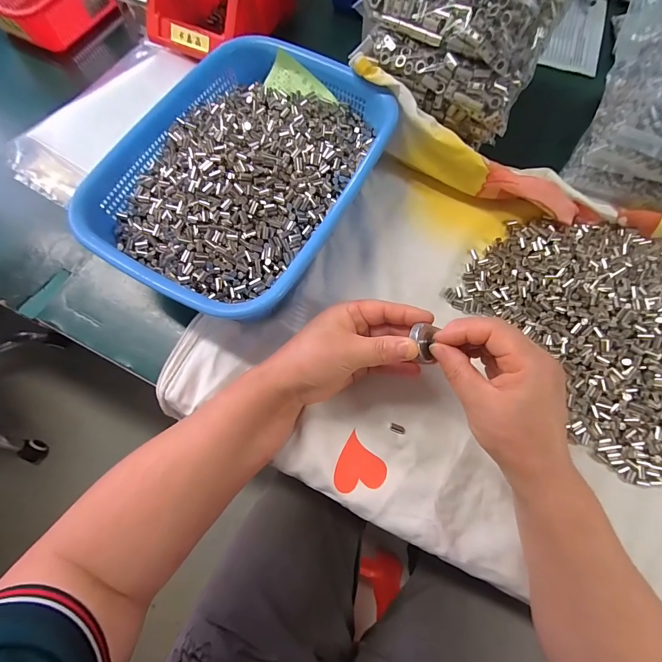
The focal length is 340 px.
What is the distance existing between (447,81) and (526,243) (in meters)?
0.171

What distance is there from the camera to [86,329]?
0.321 m

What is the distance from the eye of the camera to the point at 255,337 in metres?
0.318

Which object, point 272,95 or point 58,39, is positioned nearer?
point 272,95

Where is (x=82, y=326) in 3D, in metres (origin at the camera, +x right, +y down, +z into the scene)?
(-0.238, -0.004, 0.321)

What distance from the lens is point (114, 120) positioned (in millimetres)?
409

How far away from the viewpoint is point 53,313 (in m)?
0.325

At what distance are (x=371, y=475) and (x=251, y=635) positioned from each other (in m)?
0.238

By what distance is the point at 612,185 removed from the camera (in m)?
0.341

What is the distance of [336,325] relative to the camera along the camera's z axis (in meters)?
0.258

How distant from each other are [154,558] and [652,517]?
15.25 inches

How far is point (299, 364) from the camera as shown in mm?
247

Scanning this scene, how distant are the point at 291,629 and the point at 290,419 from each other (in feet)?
0.850

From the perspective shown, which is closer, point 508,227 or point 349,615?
point 508,227

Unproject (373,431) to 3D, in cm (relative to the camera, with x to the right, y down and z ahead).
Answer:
(3.7, 8.8, 29.4)

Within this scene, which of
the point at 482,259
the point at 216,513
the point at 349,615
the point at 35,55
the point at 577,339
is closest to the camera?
the point at 216,513

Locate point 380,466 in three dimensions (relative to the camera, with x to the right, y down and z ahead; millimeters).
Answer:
(42, 115, 284)

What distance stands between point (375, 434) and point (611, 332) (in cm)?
23.0

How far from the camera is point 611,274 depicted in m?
0.315

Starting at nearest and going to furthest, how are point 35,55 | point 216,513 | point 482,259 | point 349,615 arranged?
1. point 216,513
2. point 482,259
3. point 349,615
4. point 35,55

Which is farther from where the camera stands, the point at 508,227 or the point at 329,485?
the point at 508,227

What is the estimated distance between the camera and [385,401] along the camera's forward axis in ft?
0.983
